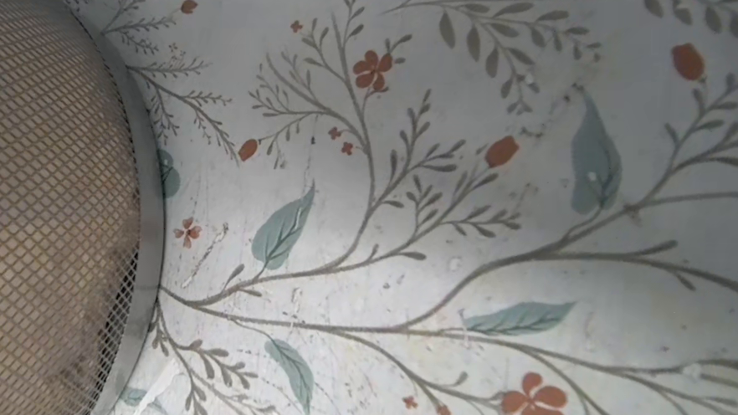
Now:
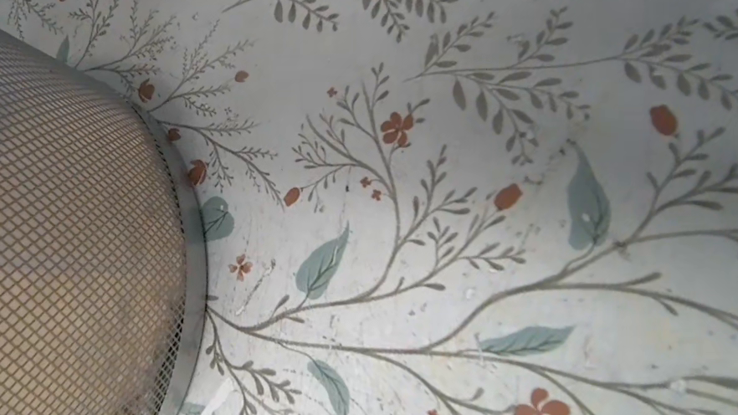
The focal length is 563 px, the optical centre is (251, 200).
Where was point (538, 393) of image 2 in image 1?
[530, 378]
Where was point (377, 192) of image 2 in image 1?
[348, 145]
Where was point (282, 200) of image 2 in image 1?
[236, 154]
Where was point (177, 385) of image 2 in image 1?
[122, 364]
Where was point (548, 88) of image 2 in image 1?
[552, 22]
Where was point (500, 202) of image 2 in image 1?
[493, 158]
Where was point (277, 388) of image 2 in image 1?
[230, 371]
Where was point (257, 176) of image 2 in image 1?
[207, 126]
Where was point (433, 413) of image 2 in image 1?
[409, 400]
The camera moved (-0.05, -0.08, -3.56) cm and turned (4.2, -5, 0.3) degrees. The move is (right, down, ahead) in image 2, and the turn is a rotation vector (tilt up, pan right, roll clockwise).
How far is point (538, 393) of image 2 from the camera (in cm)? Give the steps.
In image 1: (530, 378)
Lens distortion: small, but non-square pixels can throw off triangulation
Depth by eye ~ 18.5 cm
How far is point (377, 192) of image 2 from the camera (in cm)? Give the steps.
In image 1: (348, 145)
Lens distortion: small
With the camera's turn undone = (348, 145) rotated by (-4.2, 5, -0.3) degrees = (399, 185)
Shift in x = 399 - 377 = 22 px
Pixels from centre = 399 - 251 = 148 px
Depth = (focal length * move right - pixels from centre * move ahead) / shift = (563 * (-0.05) - 148 * (-3.56)) / 22 = (-28.15 - (-526.88)) / 22 = 498.73 / 22 = 22.7 cm
